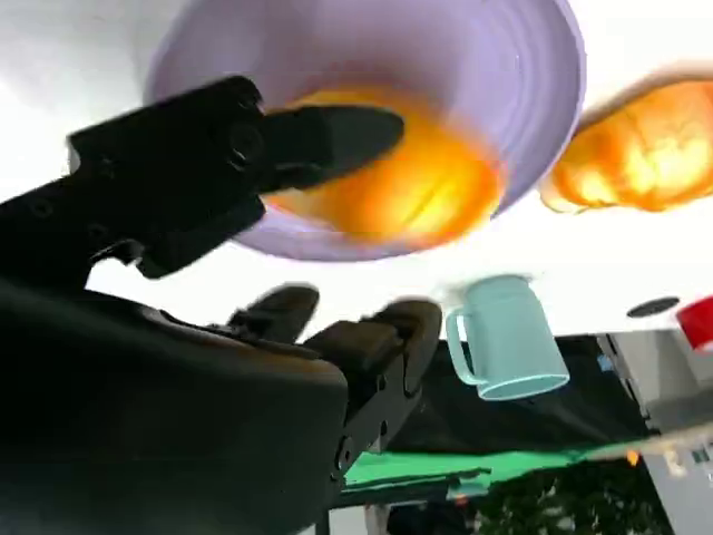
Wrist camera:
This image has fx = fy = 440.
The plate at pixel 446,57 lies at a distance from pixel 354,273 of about 0.195 metres.
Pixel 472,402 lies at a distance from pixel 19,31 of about 0.852 metres.
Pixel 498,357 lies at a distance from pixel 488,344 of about 0.014 metres.
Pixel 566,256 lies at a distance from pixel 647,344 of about 1.780 metres.
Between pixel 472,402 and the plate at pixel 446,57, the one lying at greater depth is pixel 472,402.
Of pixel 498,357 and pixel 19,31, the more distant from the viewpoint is pixel 498,357.
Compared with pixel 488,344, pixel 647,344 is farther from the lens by 1.420 metres.
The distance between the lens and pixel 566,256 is 0.376 metres.
